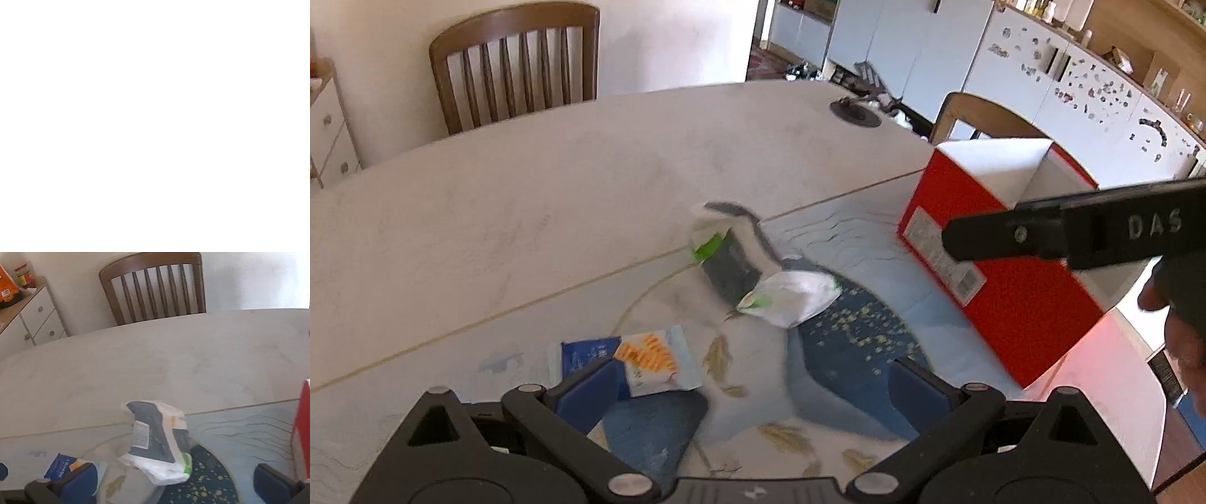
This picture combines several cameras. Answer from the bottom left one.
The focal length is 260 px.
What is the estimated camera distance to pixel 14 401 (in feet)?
1.68

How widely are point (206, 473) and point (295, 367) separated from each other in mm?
244

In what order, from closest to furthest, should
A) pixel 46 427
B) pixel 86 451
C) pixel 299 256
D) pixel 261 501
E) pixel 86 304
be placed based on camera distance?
pixel 261 501
pixel 86 451
pixel 46 427
pixel 299 256
pixel 86 304

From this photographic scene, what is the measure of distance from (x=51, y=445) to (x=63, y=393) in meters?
0.12

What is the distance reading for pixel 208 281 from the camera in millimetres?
1174

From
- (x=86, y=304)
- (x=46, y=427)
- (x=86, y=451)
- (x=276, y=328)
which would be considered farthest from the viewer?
(x=86, y=304)

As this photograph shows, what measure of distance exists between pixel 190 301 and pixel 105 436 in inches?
37.49

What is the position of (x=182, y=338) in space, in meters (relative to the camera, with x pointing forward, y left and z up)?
(0.531, -0.056, 0.080)

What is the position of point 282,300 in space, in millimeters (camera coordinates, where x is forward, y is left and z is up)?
(1194, -637, 408)

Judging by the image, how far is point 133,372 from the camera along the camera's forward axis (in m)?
0.48

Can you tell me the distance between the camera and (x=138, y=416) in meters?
0.30

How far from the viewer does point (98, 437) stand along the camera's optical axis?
38.5 cm

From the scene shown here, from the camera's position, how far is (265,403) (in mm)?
361

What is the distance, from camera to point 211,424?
0.36 meters

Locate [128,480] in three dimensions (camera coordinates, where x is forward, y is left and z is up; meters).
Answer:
(0.318, 0.035, -0.130)

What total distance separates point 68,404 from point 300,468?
38.5 cm

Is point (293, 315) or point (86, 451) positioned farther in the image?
point (293, 315)

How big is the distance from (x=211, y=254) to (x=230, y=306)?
0.29 m

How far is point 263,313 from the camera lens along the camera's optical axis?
54.7 cm

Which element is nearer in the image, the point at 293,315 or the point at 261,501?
the point at 261,501

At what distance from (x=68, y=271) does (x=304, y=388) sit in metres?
1.20

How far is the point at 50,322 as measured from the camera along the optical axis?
1.19 metres

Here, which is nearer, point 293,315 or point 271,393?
point 271,393
